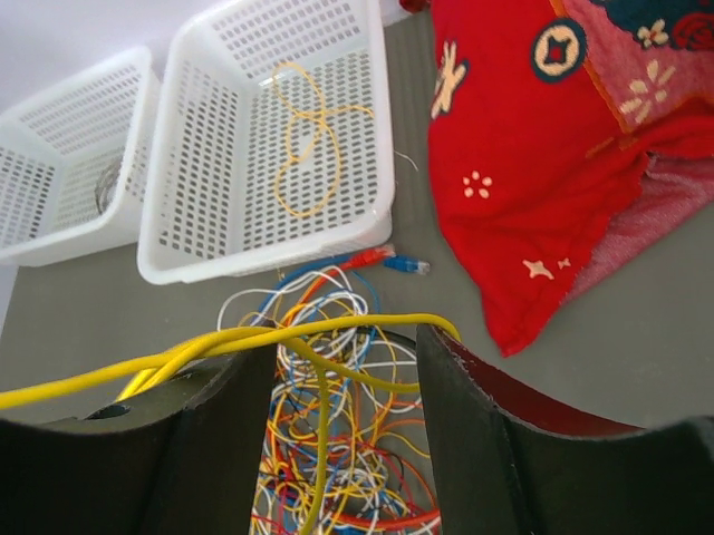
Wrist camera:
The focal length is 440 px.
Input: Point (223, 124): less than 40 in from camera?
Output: yep
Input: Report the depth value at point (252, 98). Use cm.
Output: 58.3 cm
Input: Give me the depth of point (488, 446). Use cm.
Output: 7.4 cm
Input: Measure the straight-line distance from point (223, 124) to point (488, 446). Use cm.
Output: 55.2 cm
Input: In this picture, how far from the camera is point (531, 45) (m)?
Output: 0.292 m
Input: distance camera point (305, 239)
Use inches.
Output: 13.5 in
